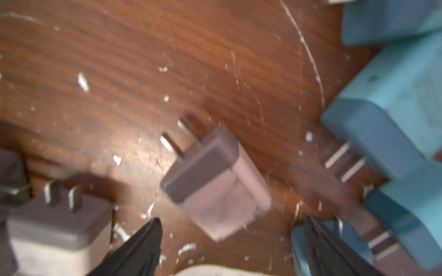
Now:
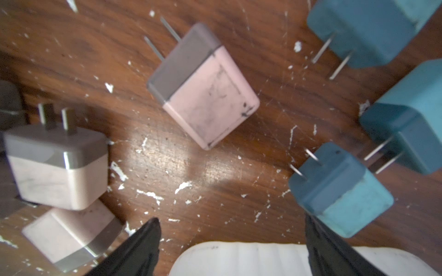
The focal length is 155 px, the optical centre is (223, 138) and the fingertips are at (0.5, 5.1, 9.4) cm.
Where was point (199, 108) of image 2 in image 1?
[212, 209]
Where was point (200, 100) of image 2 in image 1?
[214, 203]
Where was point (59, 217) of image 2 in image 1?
out of view
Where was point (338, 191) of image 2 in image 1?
out of view
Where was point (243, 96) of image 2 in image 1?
[257, 200]
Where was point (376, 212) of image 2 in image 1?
out of view
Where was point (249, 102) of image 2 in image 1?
[261, 204]
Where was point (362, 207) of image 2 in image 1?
out of view
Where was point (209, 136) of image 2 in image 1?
[221, 231]
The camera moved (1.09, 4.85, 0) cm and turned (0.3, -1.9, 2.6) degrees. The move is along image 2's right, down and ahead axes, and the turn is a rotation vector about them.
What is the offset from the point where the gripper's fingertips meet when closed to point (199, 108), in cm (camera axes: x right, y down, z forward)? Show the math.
Same point in image 1: (212, 209)
Lens distortion: small
Corrected for the turn = (212, 209) rotated by (-0.3, 1.9, -2.6) degrees = (220, 210)
Parallax in y = 210 - 108 = 102 px
Pixels from centre = 210 - 138 = 72 px
Depth = (focal length · move down - pixels from centre · move ahead) / parallax = (155 · 4.85 - 72 · 0) / 102 = (751.75 - 0) / 102 = 751.75 / 102 = 7.4 cm
Right of the camera = (x - centre x) · depth / focal length = (199 - 223) · 7.4 / 155 = -1.1 cm
Down from the camera = (y - centre y) · depth / focal length = (108 - 138) · 7.4 / 155 = -1.4 cm
From the fingertips = (right, down, depth) - fingertips = (-1.1, -1.4, 7.4) - (0.5, 5.1, 9.4) = (-1.6, -6.5, -2.0) cm
If I closed now, would that point be between the fingertips? no
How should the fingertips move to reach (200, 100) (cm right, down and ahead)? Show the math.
Same point in image 1: (214, 203)
Lens distortion: small
Corrected for the turn = (214, 203) rotated by (-0.3, 1.9, -2.6) degrees = (222, 204)
Parallax in y = 204 - 100 = 104 px
Pixels from centre = 204 - 138 = 66 px
Depth = (focal length · move down - pixels from centre · move ahead) / parallax = (155 · 4.85 - 66 · 0) / 104 = (751.75 - 0) / 104 = 751.75 / 104 = 7.2 cm
Right of the camera ≈ -1.1 cm
Down from the camera ≈ -1.6 cm
From the fingertips = (right, down, depth) - fingertips = (-1.1, -1.6, 7.2) - (0.5, 5.1, 9.4) = (-1.6, -6.7, -2.2) cm
If I closed now, would that point be between the fingertips? no
